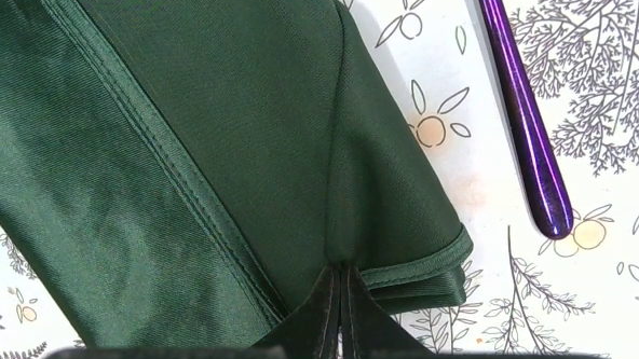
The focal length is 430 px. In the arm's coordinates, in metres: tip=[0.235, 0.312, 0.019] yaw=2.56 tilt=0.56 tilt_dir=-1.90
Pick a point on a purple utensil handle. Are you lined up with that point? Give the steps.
Purple utensil handle: at (543, 182)
Spot straight below the gripper: (344, 270)
Gap right in the image ≈ 0.062 m
Gap up in the image ≈ 0.036 m
Image right, in the arm's axes = (cos(yaw), sin(yaw)) = (cos(2.56), sin(2.56)) = (-0.836, 0.549)
Image up, in the arm's axes = (-sin(yaw), cos(yaw)) = (-0.549, -0.836)
Move = gap right × image right + gap up × image up = 0.062 × (-0.836, 0.549) + 0.036 × (-0.549, -0.836) = (-0.072, 0.004) m
New position = tip + move = (0.235, 0.312) + (-0.072, 0.004) = (0.163, 0.316) m
Distance to move = √((-0.072)² + 0.004²) = 0.072 m
Lined up (within 0.02 m)? 0.072 ≥ 0.02, so no
